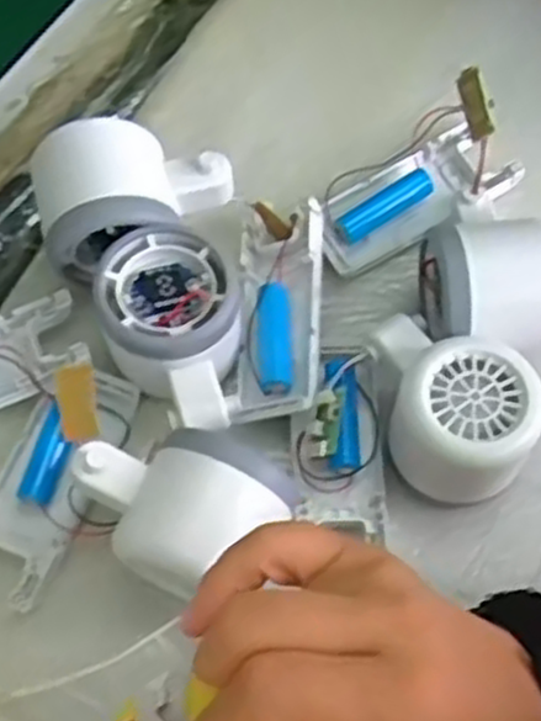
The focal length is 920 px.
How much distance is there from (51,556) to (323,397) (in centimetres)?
12.8

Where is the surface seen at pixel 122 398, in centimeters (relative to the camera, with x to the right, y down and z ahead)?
(-6.3, 1.7, 40.1)

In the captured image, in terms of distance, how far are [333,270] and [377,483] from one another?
0.104 m

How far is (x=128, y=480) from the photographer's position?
346mm

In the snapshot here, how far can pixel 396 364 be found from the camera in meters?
0.380

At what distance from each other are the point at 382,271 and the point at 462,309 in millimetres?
71

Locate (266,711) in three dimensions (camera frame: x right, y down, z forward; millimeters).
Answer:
(-1, 88, 224)

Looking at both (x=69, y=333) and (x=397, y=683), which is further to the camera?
(x=69, y=333)

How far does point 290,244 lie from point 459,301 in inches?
3.39

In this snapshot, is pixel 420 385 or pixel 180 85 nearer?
pixel 420 385

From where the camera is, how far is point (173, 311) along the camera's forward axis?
0.377 metres

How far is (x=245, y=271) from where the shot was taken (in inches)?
16.90

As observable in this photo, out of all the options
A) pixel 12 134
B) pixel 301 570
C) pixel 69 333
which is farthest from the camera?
pixel 12 134

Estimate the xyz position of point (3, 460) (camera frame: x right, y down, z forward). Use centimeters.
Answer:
(-11.2, 4.2, 39.1)

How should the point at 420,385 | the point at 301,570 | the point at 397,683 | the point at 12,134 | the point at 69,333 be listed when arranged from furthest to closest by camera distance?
the point at 12,134 → the point at 69,333 → the point at 420,385 → the point at 301,570 → the point at 397,683

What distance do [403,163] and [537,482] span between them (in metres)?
0.168

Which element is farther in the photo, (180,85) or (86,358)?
(180,85)

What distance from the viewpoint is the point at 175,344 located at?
36.9 centimetres

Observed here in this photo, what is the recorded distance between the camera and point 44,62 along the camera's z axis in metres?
0.498

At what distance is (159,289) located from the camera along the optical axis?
380mm

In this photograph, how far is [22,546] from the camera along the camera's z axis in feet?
1.219

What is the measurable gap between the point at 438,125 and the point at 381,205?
45 mm

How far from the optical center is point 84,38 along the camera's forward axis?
503 millimetres
